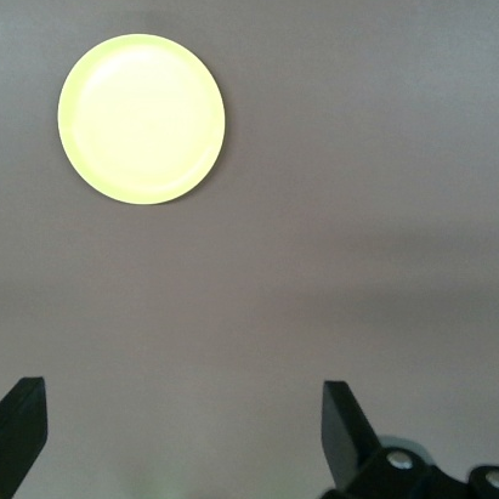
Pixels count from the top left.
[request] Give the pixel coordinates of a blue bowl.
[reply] There isn't a blue bowl in this view.
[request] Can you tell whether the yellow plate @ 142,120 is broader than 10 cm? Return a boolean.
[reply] true
